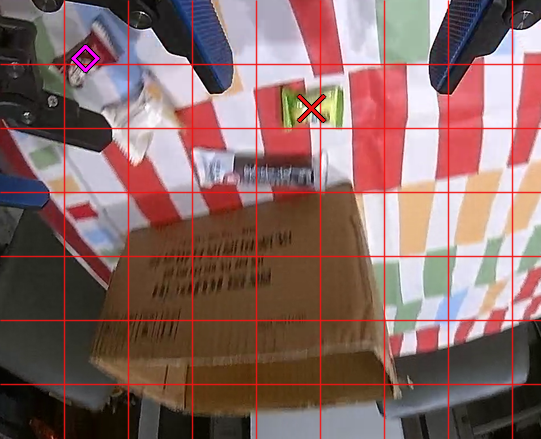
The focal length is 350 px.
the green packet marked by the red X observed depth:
0.226 m
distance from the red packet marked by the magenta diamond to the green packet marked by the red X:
0.164 m
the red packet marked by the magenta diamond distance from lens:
0.197 m
